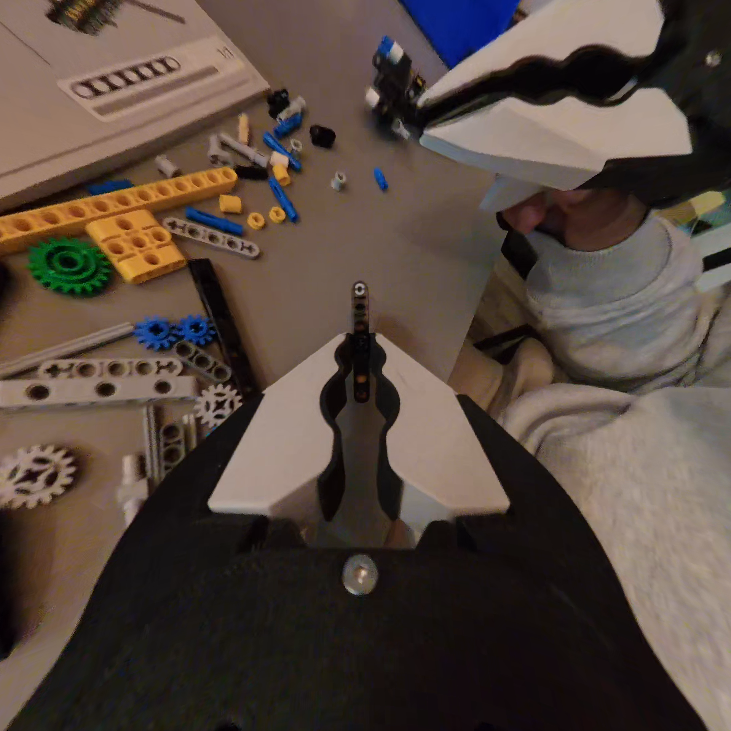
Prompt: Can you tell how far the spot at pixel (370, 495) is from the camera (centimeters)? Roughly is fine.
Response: 15 cm

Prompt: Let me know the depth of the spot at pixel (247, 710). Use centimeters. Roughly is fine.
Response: 4 cm

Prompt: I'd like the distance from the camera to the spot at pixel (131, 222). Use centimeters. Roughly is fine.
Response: 12 cm

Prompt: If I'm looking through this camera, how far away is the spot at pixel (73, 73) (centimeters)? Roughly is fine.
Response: 12 cm

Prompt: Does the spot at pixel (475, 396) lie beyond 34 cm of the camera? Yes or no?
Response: no

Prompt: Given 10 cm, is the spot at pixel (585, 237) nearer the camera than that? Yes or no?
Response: no

